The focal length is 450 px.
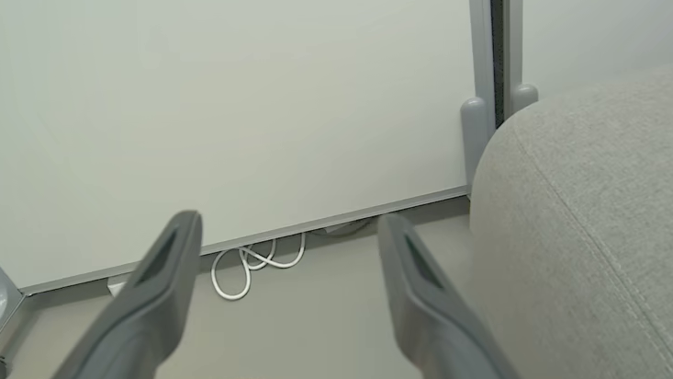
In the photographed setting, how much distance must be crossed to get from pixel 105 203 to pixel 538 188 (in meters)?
0.699

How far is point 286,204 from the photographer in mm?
808

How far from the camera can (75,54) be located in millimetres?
631

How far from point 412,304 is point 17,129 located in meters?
0.810

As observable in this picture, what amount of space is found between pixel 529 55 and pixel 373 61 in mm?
240

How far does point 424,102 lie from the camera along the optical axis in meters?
0.732

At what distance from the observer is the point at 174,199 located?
776 mm

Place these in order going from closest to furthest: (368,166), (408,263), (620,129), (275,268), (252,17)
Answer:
(408,263) < (620,129) < (252,17) < (368,166) < (275,268)

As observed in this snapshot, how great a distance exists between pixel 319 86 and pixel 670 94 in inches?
17.36

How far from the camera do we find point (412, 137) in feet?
2.500

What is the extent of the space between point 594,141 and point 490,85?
0.384 metres

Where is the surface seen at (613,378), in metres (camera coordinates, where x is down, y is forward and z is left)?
(0.104, 0.252, -0.152)

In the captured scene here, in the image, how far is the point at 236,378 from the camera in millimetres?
667

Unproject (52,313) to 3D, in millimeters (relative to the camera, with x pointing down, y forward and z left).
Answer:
(263, 885, 605)

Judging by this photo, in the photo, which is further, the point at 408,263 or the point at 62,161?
the point at 62,161

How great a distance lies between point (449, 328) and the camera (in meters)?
0.077

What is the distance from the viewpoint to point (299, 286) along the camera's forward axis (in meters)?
0.806

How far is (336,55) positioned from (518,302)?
44.3 cm

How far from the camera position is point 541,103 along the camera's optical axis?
1.565 ft

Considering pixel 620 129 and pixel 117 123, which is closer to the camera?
pixel 620 129

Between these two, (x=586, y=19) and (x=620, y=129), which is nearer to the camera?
(x=620, y=129)

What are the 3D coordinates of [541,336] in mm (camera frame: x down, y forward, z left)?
(107, 334, -148)

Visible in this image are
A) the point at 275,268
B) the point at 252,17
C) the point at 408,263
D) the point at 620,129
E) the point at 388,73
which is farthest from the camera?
the point at 275,268
